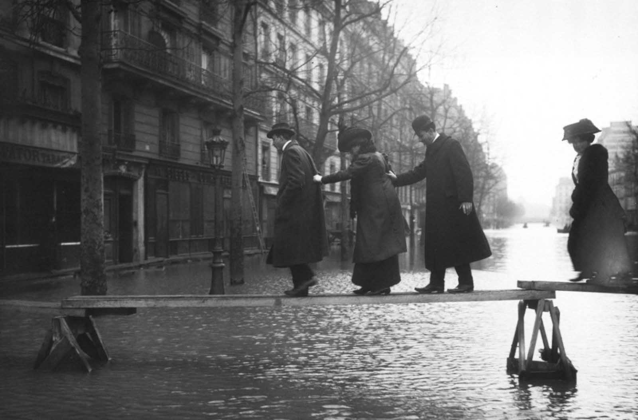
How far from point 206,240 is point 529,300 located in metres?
23.2

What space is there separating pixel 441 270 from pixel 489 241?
1760 inches

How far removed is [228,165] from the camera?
101 feet

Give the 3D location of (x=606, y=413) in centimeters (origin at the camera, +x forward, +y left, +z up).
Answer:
(504, -202, -142)

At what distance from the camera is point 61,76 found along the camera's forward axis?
788 inches

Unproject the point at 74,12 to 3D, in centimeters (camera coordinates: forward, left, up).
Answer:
(1204, 410, 332)

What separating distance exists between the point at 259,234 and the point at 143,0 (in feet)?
23.0

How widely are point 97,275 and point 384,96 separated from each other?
1191cm

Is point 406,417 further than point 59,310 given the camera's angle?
No

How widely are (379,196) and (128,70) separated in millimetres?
17476

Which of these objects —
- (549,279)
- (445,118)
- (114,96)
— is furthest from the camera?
(445,118)

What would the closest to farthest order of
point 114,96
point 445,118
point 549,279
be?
point 549,279
point 114,96
point 445,118

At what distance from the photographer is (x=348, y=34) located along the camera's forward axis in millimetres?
34812

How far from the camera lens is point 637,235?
5234 centimetres

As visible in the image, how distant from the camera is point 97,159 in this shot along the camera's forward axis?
38.0 feet

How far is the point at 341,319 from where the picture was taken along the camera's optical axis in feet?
33.8

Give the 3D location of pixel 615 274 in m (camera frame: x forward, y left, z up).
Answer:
(6.43, -2.66, -0.58)

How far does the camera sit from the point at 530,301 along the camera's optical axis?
6781 mm

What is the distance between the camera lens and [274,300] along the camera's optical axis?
656cm

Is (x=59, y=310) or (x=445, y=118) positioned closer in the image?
(x=59, y=310)

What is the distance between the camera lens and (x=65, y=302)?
6.72m

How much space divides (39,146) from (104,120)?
13.7 feet

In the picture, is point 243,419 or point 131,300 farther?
point 131,300
